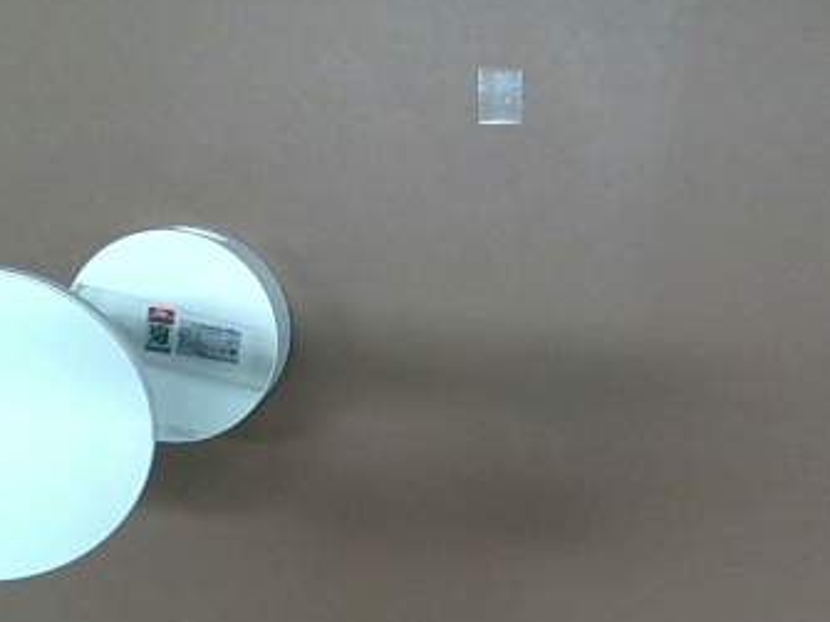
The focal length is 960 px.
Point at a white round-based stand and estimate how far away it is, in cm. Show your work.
Location: (194, 298)
Edges: (145, 231), (247, 412)
Size in the image = √((247 - 145)² + (412 - 231)²) = 208 px
Physical size ≈ 11.1 cm
Distance from the camera = focal length · physical size / size in the image = 960 · 11.1 / 208 = 51.2 cm
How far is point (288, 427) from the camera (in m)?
0.56
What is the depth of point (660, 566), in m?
0.58
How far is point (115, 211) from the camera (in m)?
0.54
